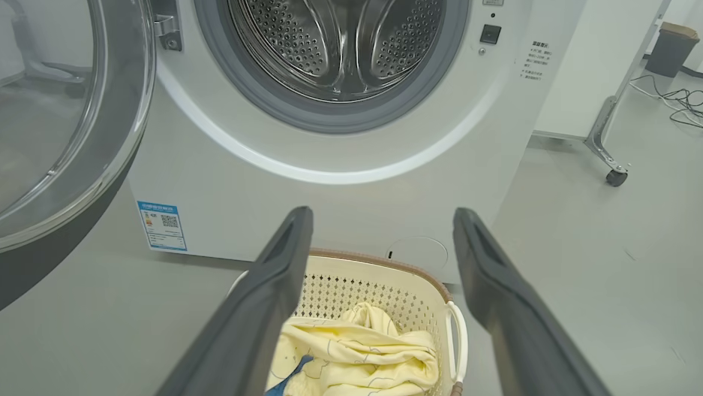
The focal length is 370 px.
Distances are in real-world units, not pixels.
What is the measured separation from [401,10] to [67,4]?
339mm

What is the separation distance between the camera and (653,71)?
256.9 centimetres

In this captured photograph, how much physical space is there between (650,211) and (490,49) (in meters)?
0.931

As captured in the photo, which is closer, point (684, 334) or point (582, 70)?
point (684, 334)

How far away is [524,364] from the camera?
6.6cm

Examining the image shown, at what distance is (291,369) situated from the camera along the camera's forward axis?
0.522 meters

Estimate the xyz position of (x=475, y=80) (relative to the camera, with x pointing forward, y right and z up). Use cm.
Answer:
(46.4, 16.2, 15.4)

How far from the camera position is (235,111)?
1.708ft

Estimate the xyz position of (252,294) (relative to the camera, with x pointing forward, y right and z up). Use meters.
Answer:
(0.082, -0.021, -0.020)

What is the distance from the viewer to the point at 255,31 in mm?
478

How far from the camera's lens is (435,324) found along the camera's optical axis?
1.728 feet

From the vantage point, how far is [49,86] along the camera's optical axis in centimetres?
32.2

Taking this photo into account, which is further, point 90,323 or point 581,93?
point 581,93

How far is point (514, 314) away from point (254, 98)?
0.487 meters

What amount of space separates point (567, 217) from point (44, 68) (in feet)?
3.470

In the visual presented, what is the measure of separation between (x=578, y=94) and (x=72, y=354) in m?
1.372

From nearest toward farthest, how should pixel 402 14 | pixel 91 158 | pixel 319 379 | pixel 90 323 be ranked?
pixel 91 158 < pixel 402 14 < pixel 319 379 < pixel 90 323

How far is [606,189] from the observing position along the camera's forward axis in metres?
1.086

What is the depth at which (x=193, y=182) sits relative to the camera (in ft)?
1.908

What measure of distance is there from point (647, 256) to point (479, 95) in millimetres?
727

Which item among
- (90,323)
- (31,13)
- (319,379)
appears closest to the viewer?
(31,13)

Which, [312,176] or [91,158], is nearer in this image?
[91,158]

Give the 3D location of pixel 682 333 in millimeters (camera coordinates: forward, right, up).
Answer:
(685, 646, -268)
